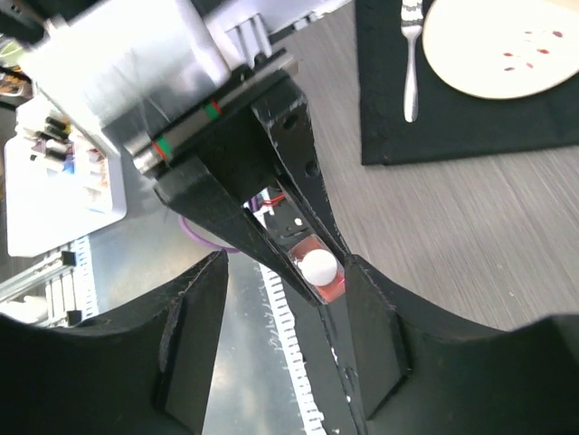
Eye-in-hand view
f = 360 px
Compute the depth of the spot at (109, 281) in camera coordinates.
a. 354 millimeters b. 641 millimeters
b. 641 millimeters
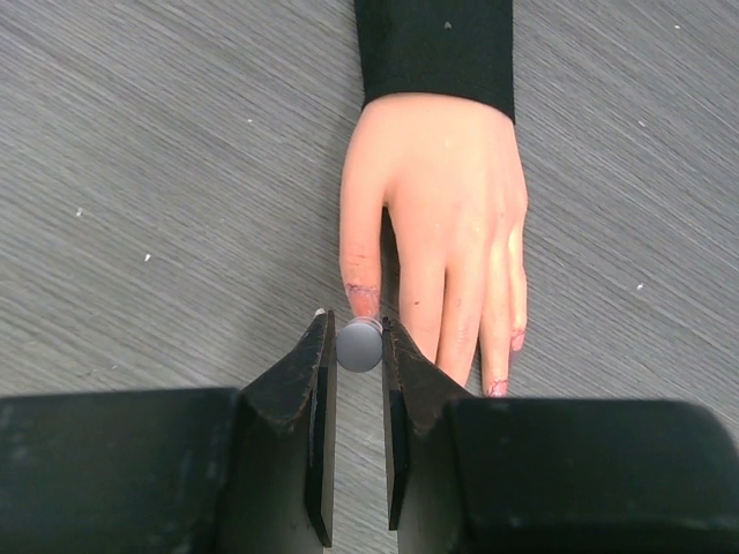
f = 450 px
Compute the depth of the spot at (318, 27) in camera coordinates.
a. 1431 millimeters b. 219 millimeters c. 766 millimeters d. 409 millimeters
b. 219 millimeters
